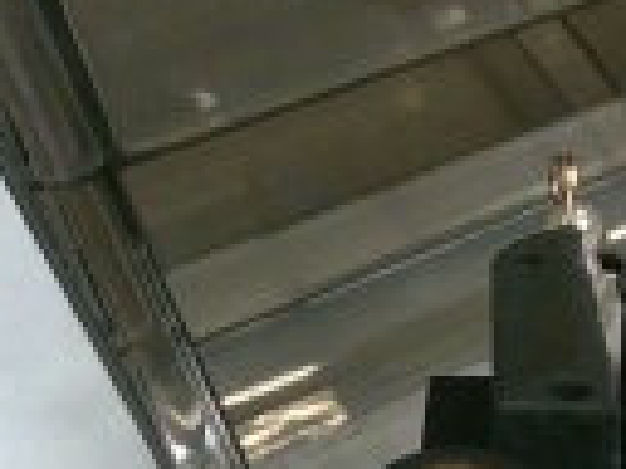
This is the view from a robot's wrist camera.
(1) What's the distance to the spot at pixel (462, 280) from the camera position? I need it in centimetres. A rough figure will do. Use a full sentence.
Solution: In camera coordinates, the spot at pixel (462, 280) has a depth of 18 centimetres.
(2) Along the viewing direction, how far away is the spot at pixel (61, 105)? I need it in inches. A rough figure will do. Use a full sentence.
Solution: The range from the camera to the spot at pixel (61, 105) is 4 inches.
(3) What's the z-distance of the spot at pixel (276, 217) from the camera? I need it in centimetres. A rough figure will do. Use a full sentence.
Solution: Along the camera's viewing axis, the spot at pixel (276, 217) is 19 centimetres out.
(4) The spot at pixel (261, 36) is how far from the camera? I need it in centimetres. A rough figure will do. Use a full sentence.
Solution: The camera sees the spot at pixel (261, 36) at a depth of 10 centimetres.
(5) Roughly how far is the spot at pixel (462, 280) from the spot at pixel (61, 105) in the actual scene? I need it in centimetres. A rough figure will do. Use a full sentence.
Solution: The Euclidean distance from the spot at pixel (462, 280) to the spot at pixel (61, 105) measures 9 centimetres.
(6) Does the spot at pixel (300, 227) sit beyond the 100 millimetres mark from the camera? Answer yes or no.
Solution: Yes.
